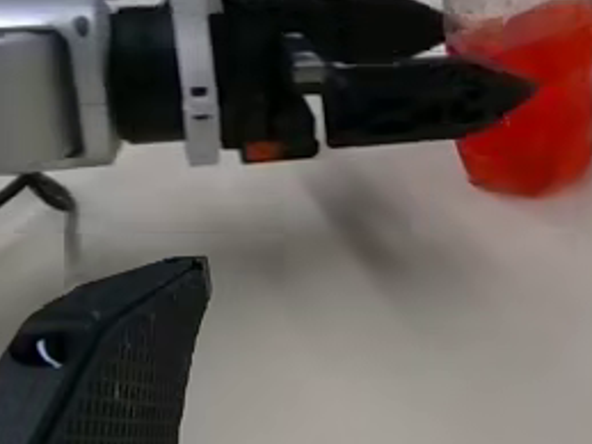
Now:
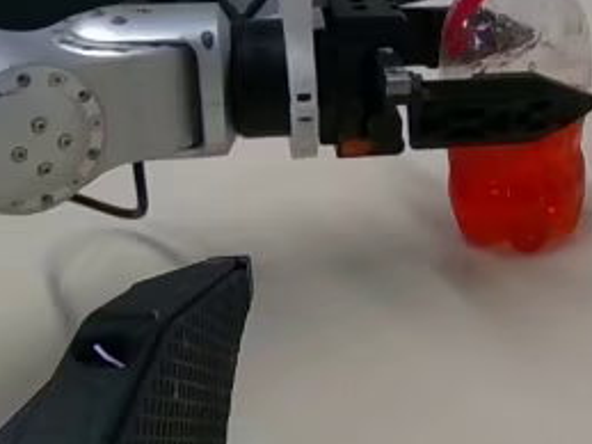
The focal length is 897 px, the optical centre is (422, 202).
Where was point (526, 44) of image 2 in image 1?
out of view
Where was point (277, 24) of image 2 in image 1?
moved
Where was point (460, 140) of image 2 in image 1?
moved
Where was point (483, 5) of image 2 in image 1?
out of view
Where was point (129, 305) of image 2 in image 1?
on the gripper
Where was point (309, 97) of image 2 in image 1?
moved
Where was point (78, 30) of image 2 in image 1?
moved
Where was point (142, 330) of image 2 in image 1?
on the gripper
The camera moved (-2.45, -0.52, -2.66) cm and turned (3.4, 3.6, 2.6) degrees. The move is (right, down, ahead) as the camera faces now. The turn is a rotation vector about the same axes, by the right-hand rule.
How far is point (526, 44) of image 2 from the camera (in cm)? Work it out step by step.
Same point in image 1: out of view, so can't triangulate
Estimated depth ≈ 36.2 cm
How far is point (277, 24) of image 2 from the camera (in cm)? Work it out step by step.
Same point in image 1: it moved, so can't triangulate
Estimated depth ≈ 35.6 cm
